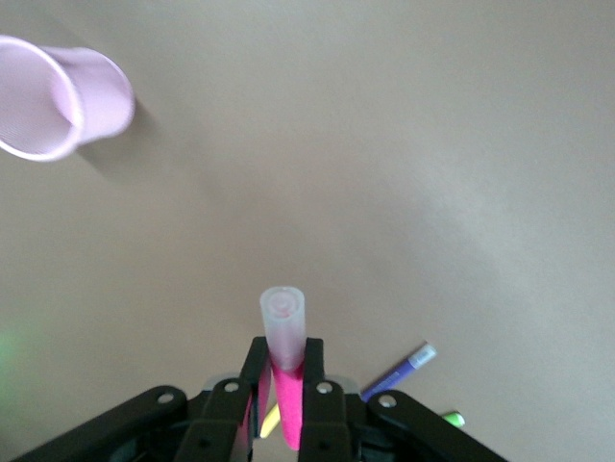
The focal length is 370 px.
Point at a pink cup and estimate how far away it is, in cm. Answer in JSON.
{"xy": [80, 96], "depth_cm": 28.8}
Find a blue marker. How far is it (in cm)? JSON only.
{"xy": [426, 353], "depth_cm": 49.3}
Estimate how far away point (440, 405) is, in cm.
54.1
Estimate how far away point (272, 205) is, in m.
0.417
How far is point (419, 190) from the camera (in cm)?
40.6
